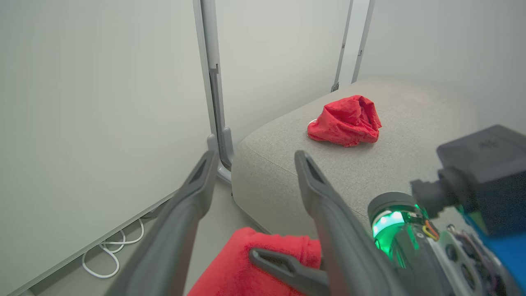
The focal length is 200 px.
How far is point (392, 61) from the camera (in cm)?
118.2
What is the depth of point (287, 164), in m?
0.478
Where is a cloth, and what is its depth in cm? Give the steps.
Position in the image: (346, 126)
Opposite edges: (339, 99), (347, 146)
Span in the image = sqrt((347 - 339)**2 + (146 - 99)**2) = 48 px
True span ~ 11.2 cm
Distance from the camera = focal length * true span / span in the image = 200 * 11.2 / 48 = 46.7 cm
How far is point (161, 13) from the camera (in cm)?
51.4
